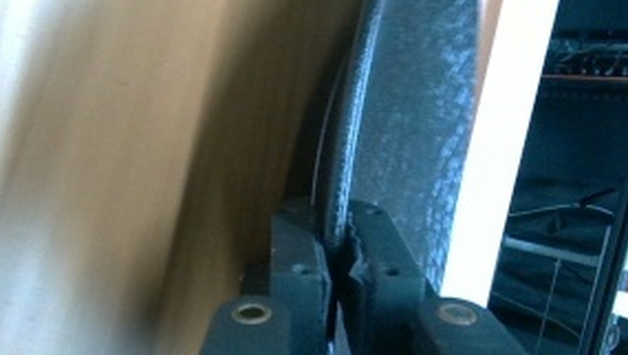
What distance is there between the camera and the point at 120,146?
0.107 meters

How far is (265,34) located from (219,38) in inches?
0.75

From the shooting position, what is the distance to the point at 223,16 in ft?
0.417

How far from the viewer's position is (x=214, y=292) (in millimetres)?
140

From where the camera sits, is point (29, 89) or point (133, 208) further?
point (133, 208)

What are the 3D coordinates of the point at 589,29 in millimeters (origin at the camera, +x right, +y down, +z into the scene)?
(872, -467, 1602)

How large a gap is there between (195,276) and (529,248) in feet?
5.848

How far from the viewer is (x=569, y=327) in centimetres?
164.9

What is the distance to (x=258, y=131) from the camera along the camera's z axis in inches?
5.75

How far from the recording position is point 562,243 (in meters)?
1.729

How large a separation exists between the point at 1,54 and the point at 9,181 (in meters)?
0.024

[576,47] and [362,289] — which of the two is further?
[576,47]

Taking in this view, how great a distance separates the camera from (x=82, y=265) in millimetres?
103

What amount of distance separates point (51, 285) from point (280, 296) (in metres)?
0.054

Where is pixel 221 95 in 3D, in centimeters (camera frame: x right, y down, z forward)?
(-2.5, -2.2, 13.0)

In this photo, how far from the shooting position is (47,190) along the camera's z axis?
9.5 centimetres

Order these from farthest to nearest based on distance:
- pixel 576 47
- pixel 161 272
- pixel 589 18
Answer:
pixel 576 47, pixel 589 18, pixel 161 272

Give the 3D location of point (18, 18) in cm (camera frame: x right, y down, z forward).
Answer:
(-5.4, -2.9, 8.6)

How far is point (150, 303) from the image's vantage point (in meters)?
0.121

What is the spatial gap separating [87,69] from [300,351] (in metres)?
0.071

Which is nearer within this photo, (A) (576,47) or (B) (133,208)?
(B) (133,208)

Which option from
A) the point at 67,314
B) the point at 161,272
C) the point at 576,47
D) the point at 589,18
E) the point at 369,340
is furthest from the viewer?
the point at 576,47
